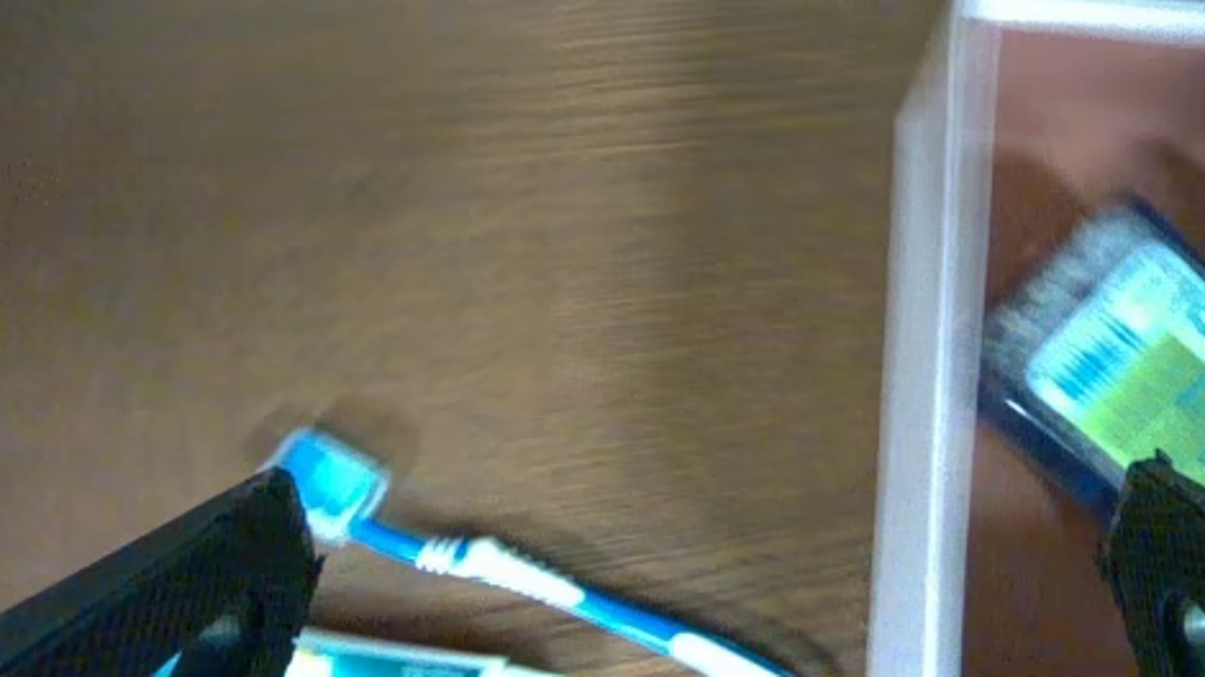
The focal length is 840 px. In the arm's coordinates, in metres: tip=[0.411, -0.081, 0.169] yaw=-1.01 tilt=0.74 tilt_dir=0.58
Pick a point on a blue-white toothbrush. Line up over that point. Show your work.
Blue-white toothbrush: pixel (342, 483)
Going straight down, the gripper lands at: (724, 480)
Gap right in the image ≈ -0.121 m
Gap up in the image ≈ -0.002 m
Image right, in the arm's axes = (cos(yaw), sin(yaw)) = (cos(-1.01), sin(-1.01)) = (0.532, -0.847)
Image up, in the arm's axes = (-sin(yaw), cos(yaw)) = (0.847, 0.532)
Move = gap right × image right + gap up × image up = -0.121 × (0.532, -0.847) + (-0.002) × (0.847, 0.532) = (-0.066, 0.101) m
Goal = tip + move = (0.411, -0.081) + (-0.066, 0.101) = (0.345, 0.020) m
Distance to move = √((-0.066)² + 0.101²) = 0.121 m
Lined up before moving (within 0.02 m)? 0.121 ≥ 0.02, so no
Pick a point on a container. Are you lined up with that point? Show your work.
Container: pixel (1093, 96)
Going straight down, the gripper lands at: (724, 480)
Gap right in the image ≈ 0.113 m
Gap up in the image ≈ 0.113 m
Image right, in the arm's axes = (cos(yaw), sin(yaw)) = (cos(-1.01), sin(-1.01)) = (0.532, -0.847)
Image up, in the arm's axes = (-sin(yaw), cos(yaw)) = (0.847, 0.532)
Move = gap right × image right + gap up × image up = 0.113 × (0.532, -0.847) + 0.113 × (0.847, 0.532) = (0.156, -0.036) m
Goal = tip + move = (0.411, -0.081) + (0.156, -0.036) = (0.567, -0.117) m
Distance to move = √(0.156² + (-0.036)²) = 0.160 m
Lined up (within 0.02 m)? 0.160 ≥ 0.02, so no
